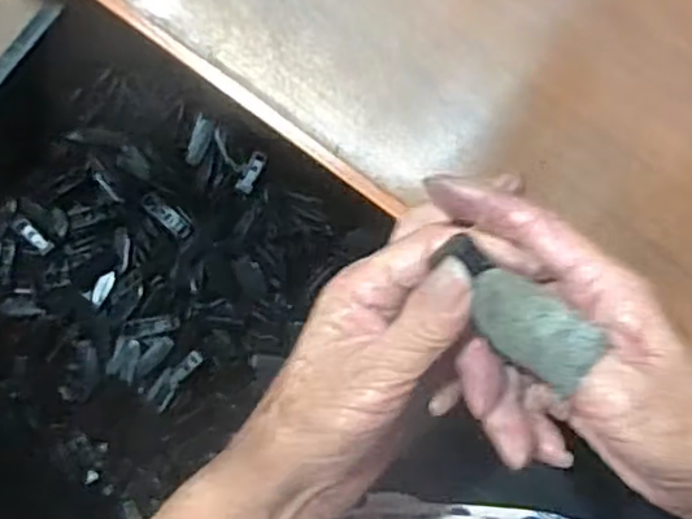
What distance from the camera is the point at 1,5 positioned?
1.060 metres

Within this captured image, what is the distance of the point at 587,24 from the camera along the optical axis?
388 mm

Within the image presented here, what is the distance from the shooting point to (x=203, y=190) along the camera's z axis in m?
0.811

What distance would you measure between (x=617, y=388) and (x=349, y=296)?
101 millimetres

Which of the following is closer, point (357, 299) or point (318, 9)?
point (357, 299)

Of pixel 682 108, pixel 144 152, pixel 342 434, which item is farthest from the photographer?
pixel 144 152

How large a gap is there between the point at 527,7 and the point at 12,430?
73.5 cm

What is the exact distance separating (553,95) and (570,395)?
0.596 ft

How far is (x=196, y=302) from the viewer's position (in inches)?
32.77

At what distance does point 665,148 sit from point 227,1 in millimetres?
231

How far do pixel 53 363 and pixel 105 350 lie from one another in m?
0.069

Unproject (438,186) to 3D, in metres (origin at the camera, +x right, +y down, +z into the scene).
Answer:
(0.034, -0.027, 0.289)

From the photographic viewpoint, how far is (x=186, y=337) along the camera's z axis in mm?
837

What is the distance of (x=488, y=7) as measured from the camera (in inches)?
15.41

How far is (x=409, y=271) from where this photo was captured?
292mm

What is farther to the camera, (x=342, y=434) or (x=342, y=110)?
(x=342, y=110)

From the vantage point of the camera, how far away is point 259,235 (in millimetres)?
820

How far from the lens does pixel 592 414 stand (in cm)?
25.5

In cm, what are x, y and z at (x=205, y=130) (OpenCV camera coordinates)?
(-14.3, -13.2, 81.3)

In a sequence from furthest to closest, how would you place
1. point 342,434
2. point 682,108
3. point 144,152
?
1. point 144,152
2. point 682,108
3. point 342,434

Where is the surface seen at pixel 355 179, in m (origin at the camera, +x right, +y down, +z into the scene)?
(0.005, -0.040, 0.397)

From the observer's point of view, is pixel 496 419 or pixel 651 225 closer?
pixel 496 419

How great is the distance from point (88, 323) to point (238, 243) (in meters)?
0.186
